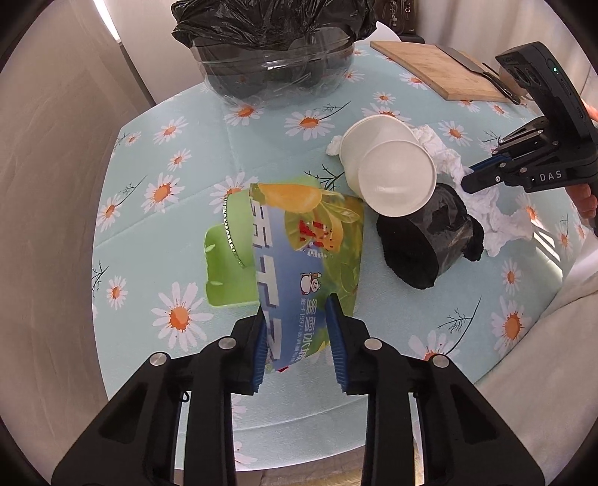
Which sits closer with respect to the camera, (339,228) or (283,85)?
(339,228)

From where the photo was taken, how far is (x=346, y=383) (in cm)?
6.7

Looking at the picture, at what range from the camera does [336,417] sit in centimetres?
14.2

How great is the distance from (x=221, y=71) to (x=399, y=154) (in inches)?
9.38

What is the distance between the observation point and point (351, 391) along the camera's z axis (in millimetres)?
67

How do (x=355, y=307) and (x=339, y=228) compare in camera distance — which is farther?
(x=355, y=307)

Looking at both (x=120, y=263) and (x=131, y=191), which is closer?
(x=120, y=263)

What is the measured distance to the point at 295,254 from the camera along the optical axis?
0.113 meters

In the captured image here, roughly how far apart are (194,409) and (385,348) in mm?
67

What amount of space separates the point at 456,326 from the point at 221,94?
395 millimetres

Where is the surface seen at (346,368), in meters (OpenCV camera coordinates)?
(0.017, 0.044, 0.071)

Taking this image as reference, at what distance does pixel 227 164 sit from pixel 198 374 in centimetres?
23.6

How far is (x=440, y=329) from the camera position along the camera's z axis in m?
0.158

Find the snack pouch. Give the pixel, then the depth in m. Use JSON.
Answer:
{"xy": [307, 257], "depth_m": 0.116}

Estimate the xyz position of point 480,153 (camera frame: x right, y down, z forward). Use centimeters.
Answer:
(25.2, -12.4, 22.6)

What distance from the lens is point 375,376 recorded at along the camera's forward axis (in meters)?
0.064

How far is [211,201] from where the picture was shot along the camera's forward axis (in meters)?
0.229

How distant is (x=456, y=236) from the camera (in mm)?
137
